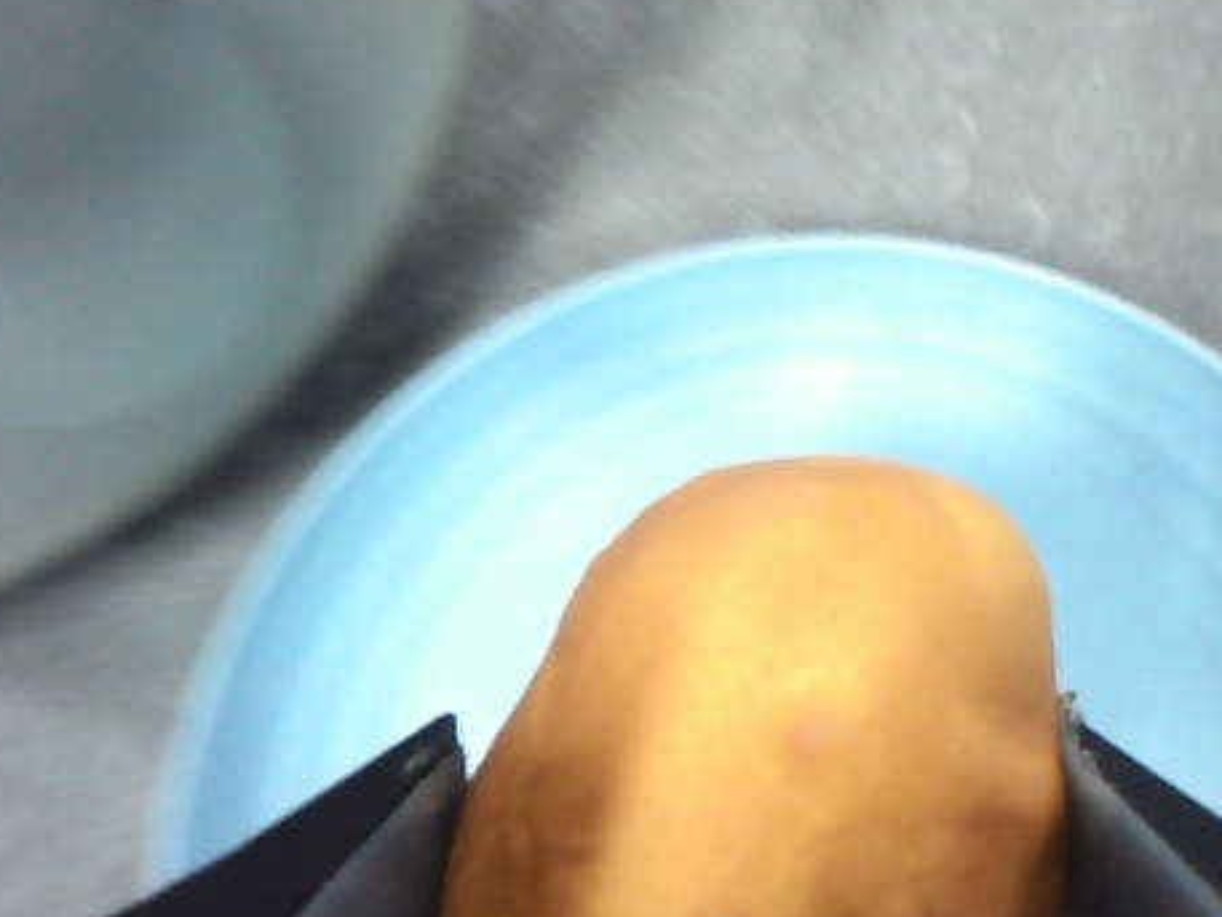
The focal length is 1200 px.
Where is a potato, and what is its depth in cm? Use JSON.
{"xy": [763, 814], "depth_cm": 9.1}
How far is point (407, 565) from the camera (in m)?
0.21
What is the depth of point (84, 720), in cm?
21.9
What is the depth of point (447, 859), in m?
0.12
